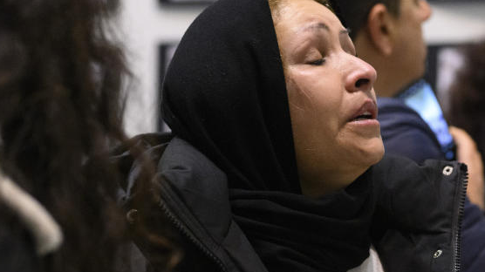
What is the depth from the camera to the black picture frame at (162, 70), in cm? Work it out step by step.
Opposite edges: (170, 41), (159, 131)
True size across the line of sight: about 33.2 cm
Apparent size = sqrt((170 - 159)^2 + (131 - 41)^2) = 91 px
Focal length: about 980 px
Distance = focal length * true size / apparent size = 980 * 33.2 / 91 = 357.5 cm
